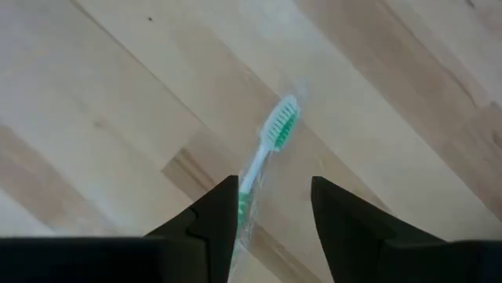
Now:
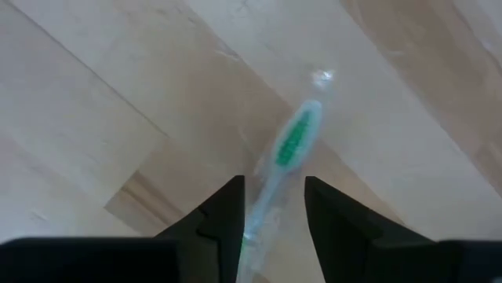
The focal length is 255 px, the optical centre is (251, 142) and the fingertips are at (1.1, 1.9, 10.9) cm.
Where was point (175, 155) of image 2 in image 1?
[208, 137]
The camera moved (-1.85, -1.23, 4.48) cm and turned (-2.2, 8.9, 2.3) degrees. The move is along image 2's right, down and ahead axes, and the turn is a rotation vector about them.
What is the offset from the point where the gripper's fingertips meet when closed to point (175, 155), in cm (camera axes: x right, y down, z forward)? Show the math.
In image 1: (208, 137)
Lens distortion: small
With the camera's turn undone = (208, 137) rotated by (2.2, -8.9, -2.3) degrees = (165, 129)
Shift in y = 129 - 155 = -26 px
Pixels from centre = 129 - 142 = -13 px
Depth = (focal length · move down - pixels from centre · move ahead) / shift = (255 · (-1.23) - (-13) · 4.48) / (-26) = (-313.65 - (-58.24)) / (-26) = -255.41 / (-26) = 9.8 cm
Right of the camera = (x - centre x) · depth / focal length = (175 - 251) · 9.8 / 255 = -2.9 cm
Down from the camera = (y - centre y) · depth / focal length = (155 - 142) · 9.8 / 255 = 0.5 cm
Offset = (right, down, depth) - fingertips = (-2.9, 0.5, 9.8) - (1.1, 1.9, 10.9) = (-4.0, -1.4, -1.1) cm
Between the fingers? maybe
